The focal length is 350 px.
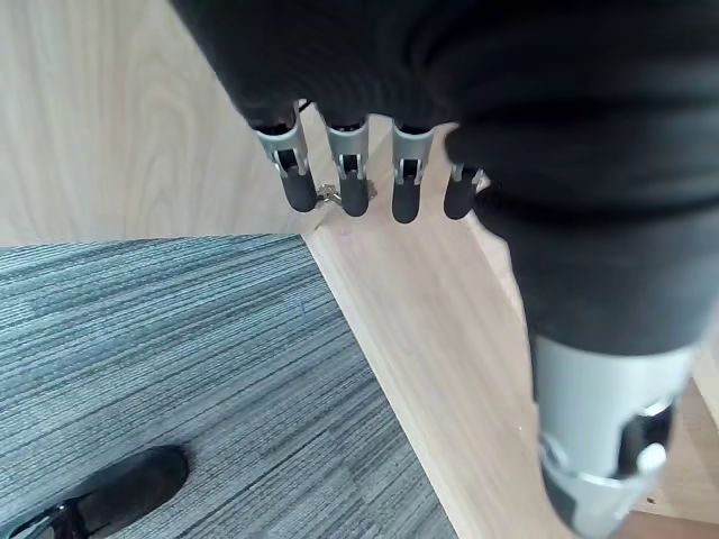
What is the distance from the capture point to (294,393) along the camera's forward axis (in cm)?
48.4

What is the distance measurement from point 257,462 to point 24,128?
1.293ft

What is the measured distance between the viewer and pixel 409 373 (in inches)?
20.27

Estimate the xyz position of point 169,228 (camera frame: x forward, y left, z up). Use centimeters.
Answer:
(41.3, 23.2, 7.2)

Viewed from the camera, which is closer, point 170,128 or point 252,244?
point 170,128

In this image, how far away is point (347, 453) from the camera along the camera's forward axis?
487mm

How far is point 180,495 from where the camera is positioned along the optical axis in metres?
0.40

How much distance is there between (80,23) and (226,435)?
0.41 meters

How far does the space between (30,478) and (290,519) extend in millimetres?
274

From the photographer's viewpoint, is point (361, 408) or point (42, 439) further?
point (361, 408)

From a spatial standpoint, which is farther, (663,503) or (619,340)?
(663,503)

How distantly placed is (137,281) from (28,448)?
0.20 meters

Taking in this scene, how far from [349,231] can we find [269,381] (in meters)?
0.25

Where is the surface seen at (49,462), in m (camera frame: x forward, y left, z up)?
(0.361, 0.327, -0.177)

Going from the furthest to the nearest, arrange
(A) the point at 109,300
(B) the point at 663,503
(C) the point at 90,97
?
(B) the point at 663,503
(A) the point at 109,300
(C) the point at 90,97

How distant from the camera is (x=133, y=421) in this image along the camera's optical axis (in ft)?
1.32

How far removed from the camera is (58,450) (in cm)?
36.7

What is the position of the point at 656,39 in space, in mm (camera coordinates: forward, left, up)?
(39, -33, 28)

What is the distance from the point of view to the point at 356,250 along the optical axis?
544mm

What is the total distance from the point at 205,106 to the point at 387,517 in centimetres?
51.6

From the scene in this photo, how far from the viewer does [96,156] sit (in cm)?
27.2

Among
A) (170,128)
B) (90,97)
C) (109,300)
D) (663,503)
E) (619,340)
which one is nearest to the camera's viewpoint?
(619,340)

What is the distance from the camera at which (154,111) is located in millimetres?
246
